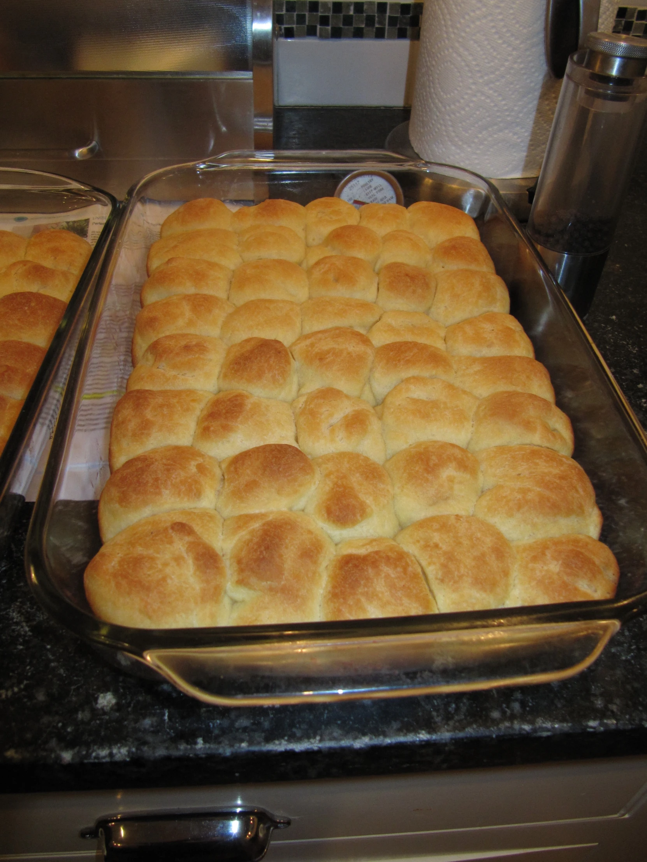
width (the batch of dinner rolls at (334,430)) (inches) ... 9.6
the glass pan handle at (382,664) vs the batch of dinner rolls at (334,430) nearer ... glass pan handle
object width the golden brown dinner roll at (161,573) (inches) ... 2.4
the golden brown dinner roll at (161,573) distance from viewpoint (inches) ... 14.6
